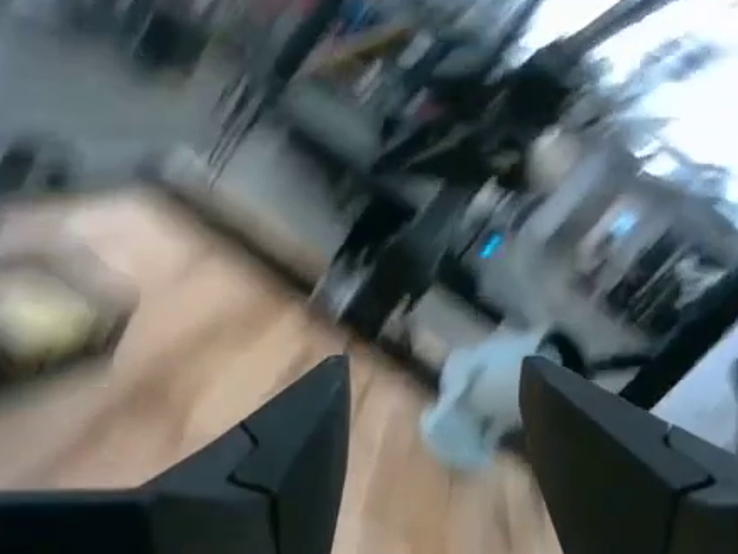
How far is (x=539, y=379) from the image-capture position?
3.70 inches

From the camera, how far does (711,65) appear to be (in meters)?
2.72

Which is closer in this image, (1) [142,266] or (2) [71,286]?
(2) [71,286]

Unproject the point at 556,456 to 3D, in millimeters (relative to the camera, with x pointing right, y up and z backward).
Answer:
(30, -29, -87)

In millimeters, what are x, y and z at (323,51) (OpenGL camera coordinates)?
(-219, 1097, -2672)

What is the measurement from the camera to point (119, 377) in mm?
413

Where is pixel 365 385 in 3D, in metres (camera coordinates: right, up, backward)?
(-0.003, -0.120, -0.605)

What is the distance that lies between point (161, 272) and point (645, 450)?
53.7 centimetres

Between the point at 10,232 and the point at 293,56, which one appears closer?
the point at 10,232

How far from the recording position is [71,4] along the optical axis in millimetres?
2783

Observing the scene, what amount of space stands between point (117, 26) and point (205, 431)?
303.5cm

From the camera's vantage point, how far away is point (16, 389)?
1.165 ft

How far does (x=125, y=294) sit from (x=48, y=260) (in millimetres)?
66

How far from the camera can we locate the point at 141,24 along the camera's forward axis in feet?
9.35

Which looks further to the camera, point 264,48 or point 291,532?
point 264,48

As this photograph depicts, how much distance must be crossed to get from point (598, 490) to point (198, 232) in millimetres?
625

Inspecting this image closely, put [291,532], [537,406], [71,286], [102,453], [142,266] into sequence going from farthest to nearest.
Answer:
[142,266]
[71,286]
[102,453]
[537,406]
[291,532]

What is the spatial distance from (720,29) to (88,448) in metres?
3.36

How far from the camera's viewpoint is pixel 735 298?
637 mm

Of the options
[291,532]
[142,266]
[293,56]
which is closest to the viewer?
[291,532]

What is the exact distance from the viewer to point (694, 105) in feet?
8.99

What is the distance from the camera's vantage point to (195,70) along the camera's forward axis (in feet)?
9.46

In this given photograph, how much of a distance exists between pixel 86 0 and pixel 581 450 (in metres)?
3.39
